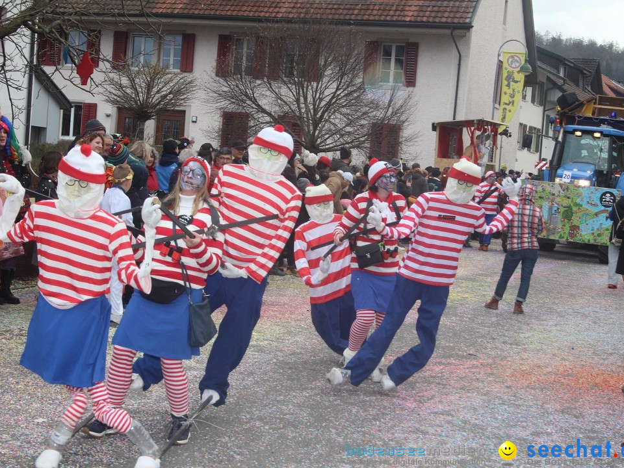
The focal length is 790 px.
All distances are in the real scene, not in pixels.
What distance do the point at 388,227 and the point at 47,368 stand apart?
3.00 meters

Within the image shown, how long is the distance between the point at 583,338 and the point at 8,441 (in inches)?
268

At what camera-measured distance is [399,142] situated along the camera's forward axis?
26.7 meters

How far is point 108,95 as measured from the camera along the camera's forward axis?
25.9 metres

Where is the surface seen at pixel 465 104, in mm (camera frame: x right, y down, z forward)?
(5540, -4670, 28741)

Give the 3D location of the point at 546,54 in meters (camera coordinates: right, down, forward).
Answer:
(14.62, -11.15, 49.51)

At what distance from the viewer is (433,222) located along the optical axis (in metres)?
6.29

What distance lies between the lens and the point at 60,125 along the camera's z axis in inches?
1189

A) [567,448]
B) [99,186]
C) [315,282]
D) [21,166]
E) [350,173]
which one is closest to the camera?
[99,186]

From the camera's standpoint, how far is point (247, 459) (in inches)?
183

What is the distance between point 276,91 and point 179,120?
590 centimetres

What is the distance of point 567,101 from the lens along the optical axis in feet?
69.6

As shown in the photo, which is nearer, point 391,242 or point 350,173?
point 391,242

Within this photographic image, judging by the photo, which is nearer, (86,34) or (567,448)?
(567,448)

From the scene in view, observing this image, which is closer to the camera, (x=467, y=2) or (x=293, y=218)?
(x=293, y=218)

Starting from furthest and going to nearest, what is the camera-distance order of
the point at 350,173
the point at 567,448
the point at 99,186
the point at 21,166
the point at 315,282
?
1. the point at 350,173
2. the point at 21,166
3. the point at 315,282
4. the point at 567,448
5. the point at 99,186

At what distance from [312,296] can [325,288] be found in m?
0.13

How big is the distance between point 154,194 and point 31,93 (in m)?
11.0

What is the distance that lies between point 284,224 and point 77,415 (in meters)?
1.93

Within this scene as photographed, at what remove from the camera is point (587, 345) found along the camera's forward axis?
8922mm

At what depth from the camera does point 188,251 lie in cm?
472

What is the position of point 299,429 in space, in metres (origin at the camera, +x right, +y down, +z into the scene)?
(-0.08, 1.30, 5.28)

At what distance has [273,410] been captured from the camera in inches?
222
